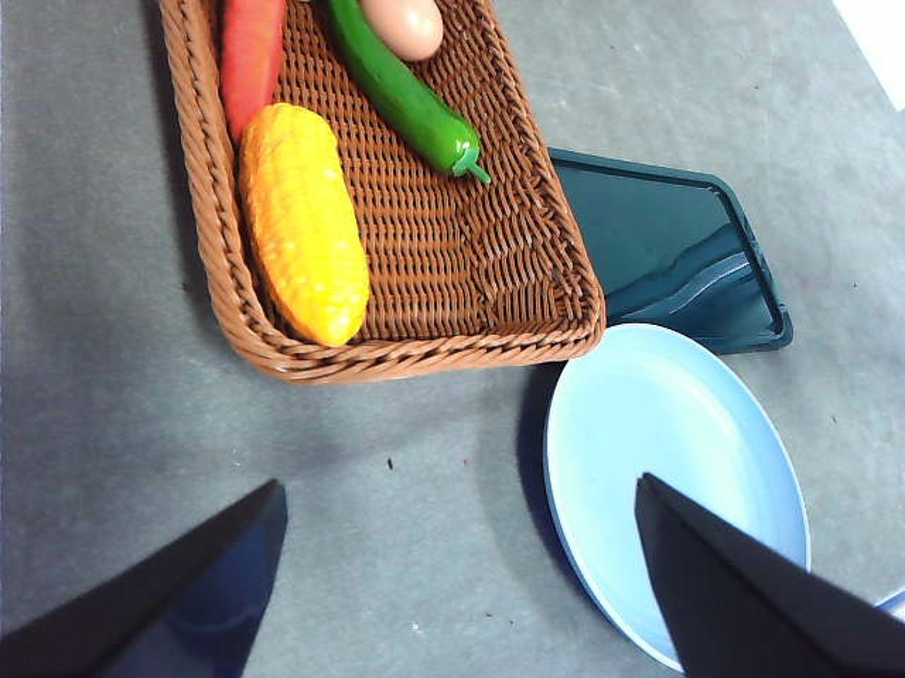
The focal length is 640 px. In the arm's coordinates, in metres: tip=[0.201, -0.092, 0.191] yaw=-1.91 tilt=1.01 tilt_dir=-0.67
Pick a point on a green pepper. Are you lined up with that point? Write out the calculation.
Green pepper: at (439, 133)
Where the gripper would land if it went straight down: (263, 629)
Gap right in the picture ~ 0.045 m
Gap up in the picture ~ 0.257 m
Picture right, in the arm's axes = (cos(yaw), sin(yaw)) = (cos(-1.91), sin(-1.91)) = (-0.333, -0.943)
Picture up, in the arm's axes = (-sin(yaw), cos(yaw)) = (0.943, -0.333)
Move = gap right * picture right + gap up * picture up = 0.045 * (-0.333, -0.943) + 0.257 * (0.943, -0.333) = (0.227, -0.128) m
New position = tip + move = (0.201, -0.092) + (0.227, -0.128) = (0.428, -0.220) m
Distance to move = sqrt(0.227**2 + (-0.128)**2) = 0.261 m
Lined up (within 0.02 m)? 0.261 >= 0.02, so no
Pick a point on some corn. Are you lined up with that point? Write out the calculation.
Corn: at (300, 212)
Where the gripper would land if it went straight down: (263, 629)
Gap right in the picture ~ -0.026 m, ignoring height (the point only appears right of the landing spot because of the viewpoint)
Gap up in the picture ~ 0.145 m
Picture right, in the arm's axes = (cos(yaw), sin(yaw)) = (cos(-1.91), sin(-1.91)) = (-0.333, -0.943)
Picture up, in the arm's axes = (-sin(yaw), cos(yaw)) = (0.943, -0.333)
Move = gap right * picture right + gap up * picture up = -0.026 * (-0.333, -0.943) + 0.145 * (0.943, -0.333) = (0.145, -0.024) m
New position = tip + move = (0.201, -0.092) + (0.145, -0.024) = (0.346, -0.116) m
Distance to move = sqrt(0.145**2 + (-0.024)**2) = 0.147 m
Lined up (within 0.02 m)? 0.147 >= 0.02, so no
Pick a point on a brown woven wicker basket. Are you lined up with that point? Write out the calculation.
Brown woven wicker basket: at (482, 274)
Where the gripper would land if it went straight down: (263, 629)
Gap right in the picture ~ 0.091 m
Gap up in the picture ~ 0.194 m
Picture right, in the arm's axes = (cos(yaw), sin(yaw)) = (cos(-1.91), sin(-1.91)) = (-0.333, -0.943)
Picture up, in the arm's axes = (-sin(yaw), cos(yaw)) = (0.943, -0.333)
Move = gap right * picture right + gap up * picture up = 0.091 * (-0.333, -0.943) + 0.194 * (0.943, -0.333) = (0.153, -0.150) m
New position = tip + move = (0.201, -0.092) + (0.153, -0.150) = (0.354, -0.242) m
Distance to move = sqrt(0.153**2 + (-0.150)**2) = 0.214 m
Lined up (within 0.02 m)? 0.214 >= 0.02, so no
